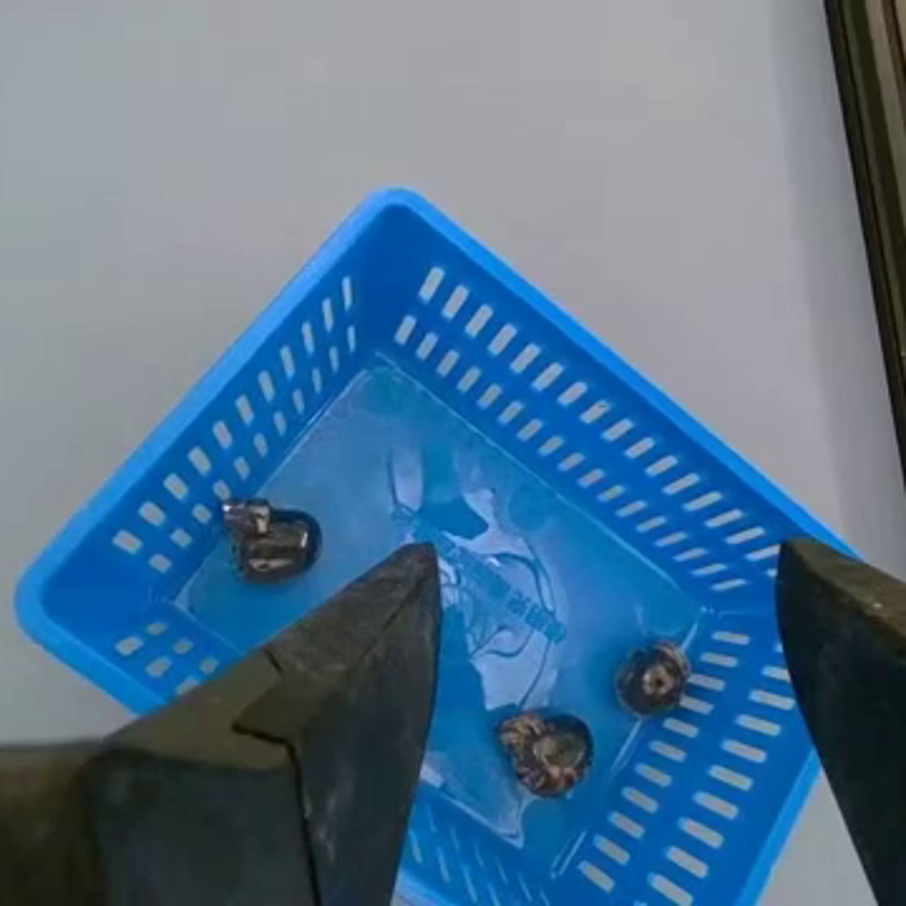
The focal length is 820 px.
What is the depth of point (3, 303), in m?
0.198
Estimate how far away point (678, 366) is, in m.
0.253
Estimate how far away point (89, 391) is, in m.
0.201
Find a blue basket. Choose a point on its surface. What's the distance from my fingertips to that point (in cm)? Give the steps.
Where the fingertips would meet: pixel (602, 594), depth ~ 10.9 cm
Blue basket: pixel (416, 406), depth ~ 22.4 cm
Ahead = object depth - fingertip depth = 22.4 - 10.9 = 11.5 cm
Right of the fingertips ~ -4.0 cm
Down from the fingertips ~ -3.2 cm
Total distance = sqrt(ahead**2 + right**2 + down**2) = sqrt(11.5**2 + (-4.0)**2 + (-3.2)**2) = 12.6 cm
